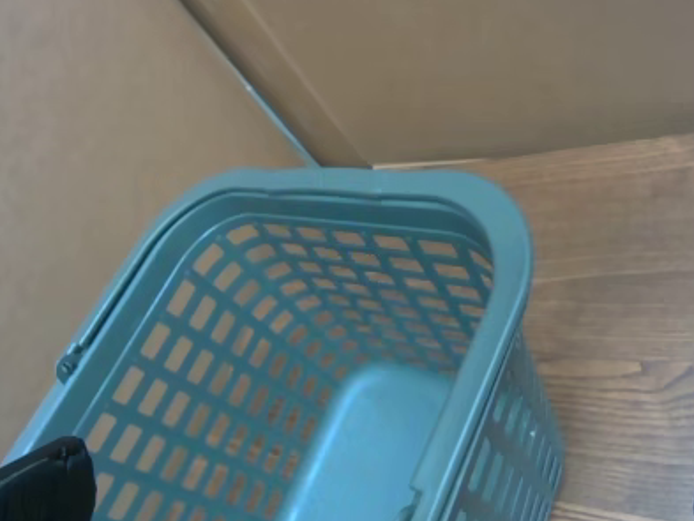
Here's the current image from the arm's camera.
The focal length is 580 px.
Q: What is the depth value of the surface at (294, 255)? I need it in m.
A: The surface at (294, 255) sits about 0.456 meters away.
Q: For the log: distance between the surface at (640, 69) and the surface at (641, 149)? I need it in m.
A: roughly 0.083 meters
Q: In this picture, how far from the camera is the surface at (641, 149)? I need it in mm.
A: Roughly 581 millimeters.
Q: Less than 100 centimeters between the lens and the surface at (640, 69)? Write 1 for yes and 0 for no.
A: 1
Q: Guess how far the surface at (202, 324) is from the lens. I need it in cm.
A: 47.3 centimeters.
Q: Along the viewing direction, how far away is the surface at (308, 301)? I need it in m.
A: I'd estimate 0.505 meters.
